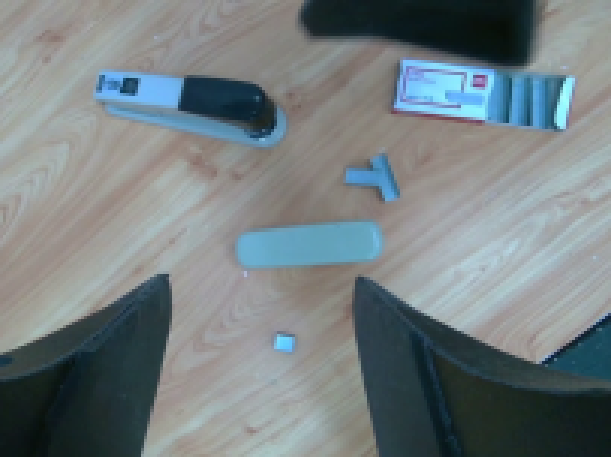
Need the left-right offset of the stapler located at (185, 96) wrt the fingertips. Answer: left by 5.5 cm
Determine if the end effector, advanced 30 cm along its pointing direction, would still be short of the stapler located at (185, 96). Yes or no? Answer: no
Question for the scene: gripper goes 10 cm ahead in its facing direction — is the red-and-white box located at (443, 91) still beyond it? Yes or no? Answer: yes
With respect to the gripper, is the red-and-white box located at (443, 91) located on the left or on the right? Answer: right
